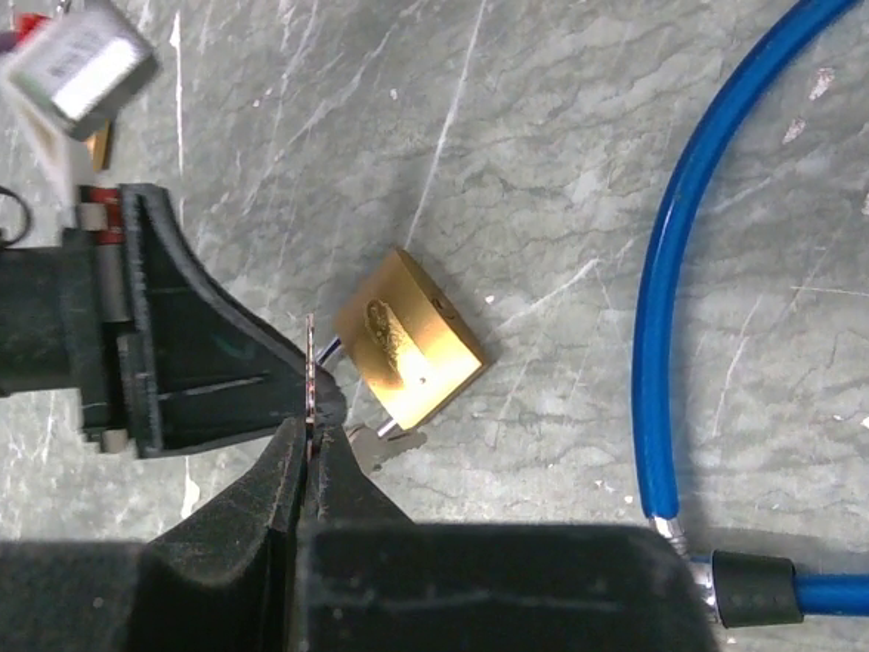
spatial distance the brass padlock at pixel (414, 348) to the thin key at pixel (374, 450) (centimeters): 6.2
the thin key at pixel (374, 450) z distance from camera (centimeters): 31.4
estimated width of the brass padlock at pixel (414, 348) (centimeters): 6.7
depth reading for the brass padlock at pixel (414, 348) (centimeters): 28.0
